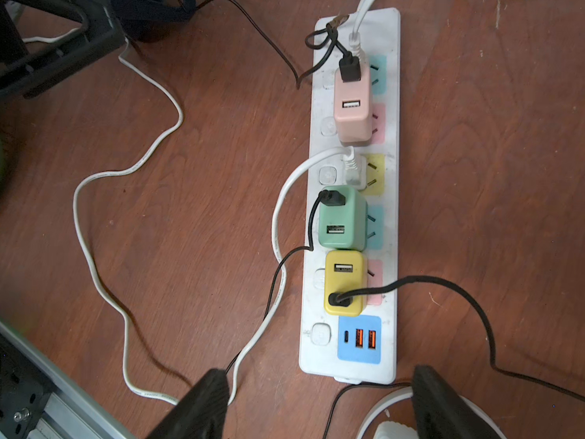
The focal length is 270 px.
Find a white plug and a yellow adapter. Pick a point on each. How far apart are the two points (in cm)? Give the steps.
White plug: at (352, 171), depth ≈ 20.3 cm
Yellow adapter: at (344, 282), depth ≈ 18.4 cm
Difference across the image ≈ 7.6 cm
Depth difference = 20.3 - 18.4 = 1.9 cm
Straight-line distance = √(difference across the image² + depth difference²) = √(7.6² + 1.9²) = 7.8 cm
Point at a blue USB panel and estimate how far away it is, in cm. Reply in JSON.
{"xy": [358, 339], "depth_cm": 21.0}
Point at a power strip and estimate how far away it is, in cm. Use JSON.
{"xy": [391, 197], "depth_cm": 21.7}
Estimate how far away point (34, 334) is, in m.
0.32
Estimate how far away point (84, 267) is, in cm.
31.1
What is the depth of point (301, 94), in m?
0.28
